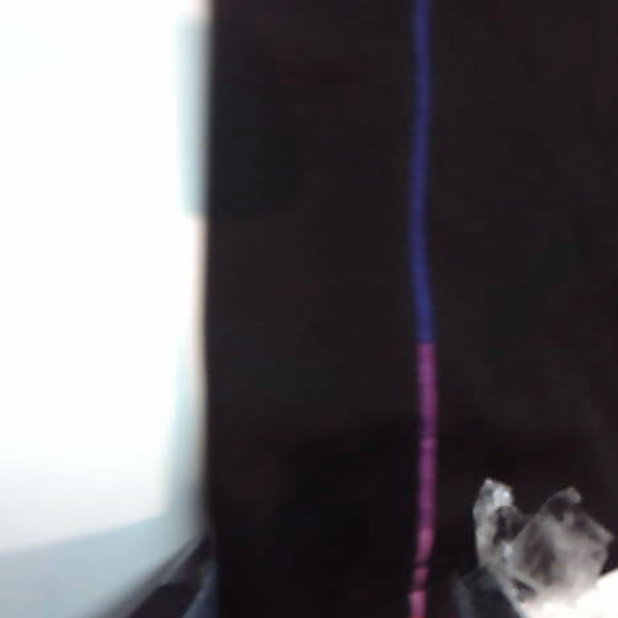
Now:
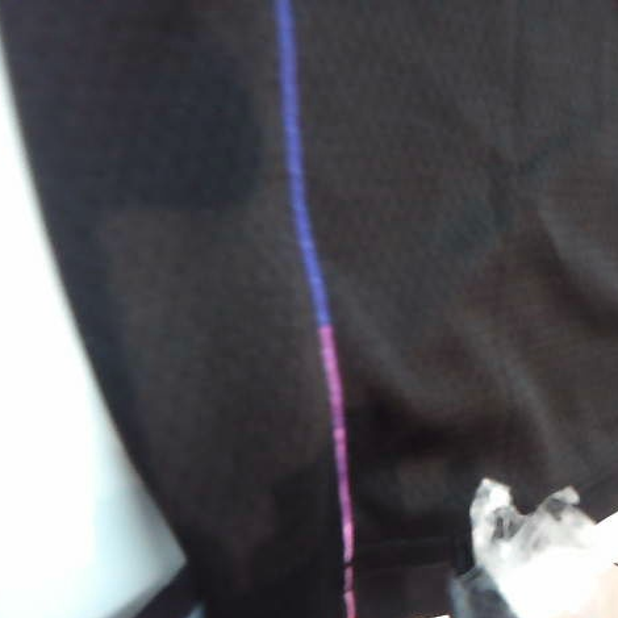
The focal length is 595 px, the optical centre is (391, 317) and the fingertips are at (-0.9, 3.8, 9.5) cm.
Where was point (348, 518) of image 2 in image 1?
[428, 524]
